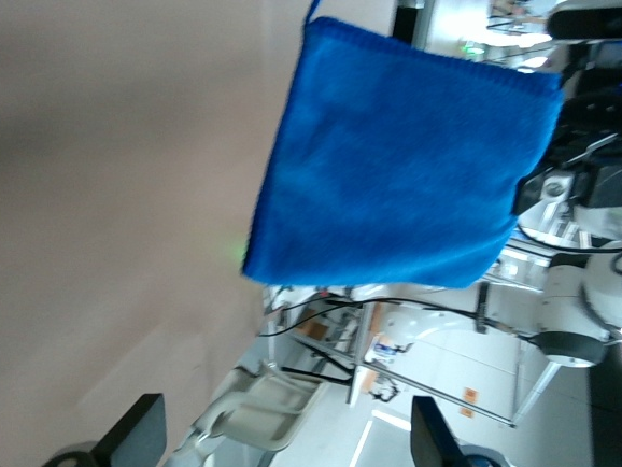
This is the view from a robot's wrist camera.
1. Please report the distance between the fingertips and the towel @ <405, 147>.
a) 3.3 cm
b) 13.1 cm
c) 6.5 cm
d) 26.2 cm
b
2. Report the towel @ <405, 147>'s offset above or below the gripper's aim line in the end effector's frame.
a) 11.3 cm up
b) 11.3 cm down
a
